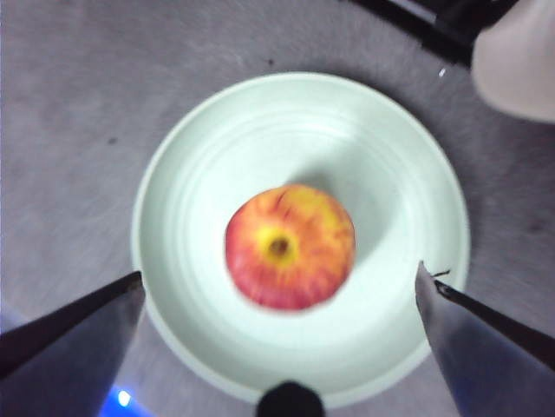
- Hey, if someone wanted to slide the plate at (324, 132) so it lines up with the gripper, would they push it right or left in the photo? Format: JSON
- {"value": "left"}
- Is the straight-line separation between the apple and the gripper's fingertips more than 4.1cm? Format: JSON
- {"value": true}
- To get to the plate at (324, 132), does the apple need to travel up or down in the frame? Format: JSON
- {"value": "up"}
